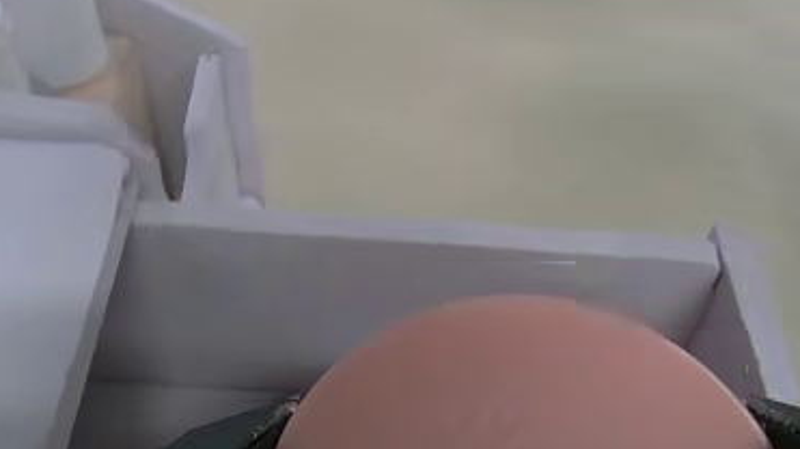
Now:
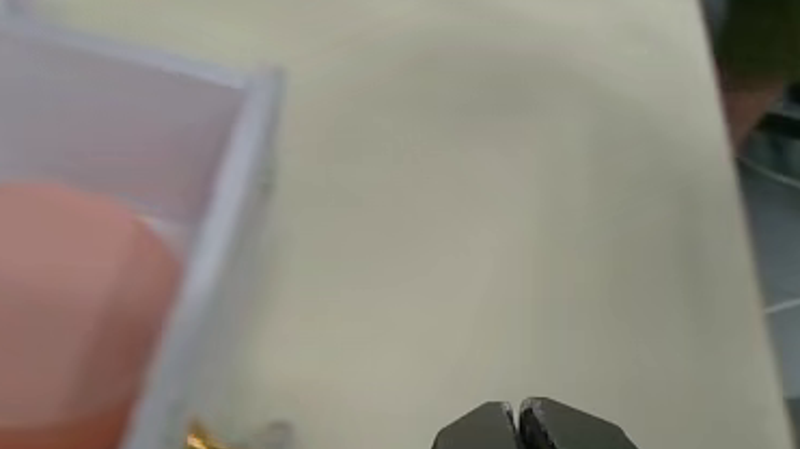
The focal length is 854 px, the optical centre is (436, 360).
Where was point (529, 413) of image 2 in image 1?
on the gripper
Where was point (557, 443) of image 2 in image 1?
on the gripper
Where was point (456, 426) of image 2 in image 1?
on the gripper
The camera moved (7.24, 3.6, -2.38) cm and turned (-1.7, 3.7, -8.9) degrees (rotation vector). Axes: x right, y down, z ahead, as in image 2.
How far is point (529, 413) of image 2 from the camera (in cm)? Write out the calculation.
Same point in image 1: it moves with the camera, so can't triangulate
Depth by eye ≈ 8.8 cm
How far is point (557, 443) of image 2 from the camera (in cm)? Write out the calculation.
Same point in image 1: it moves with the camera, so can't triangulate
Depth by eye ≈ 7.8 cm
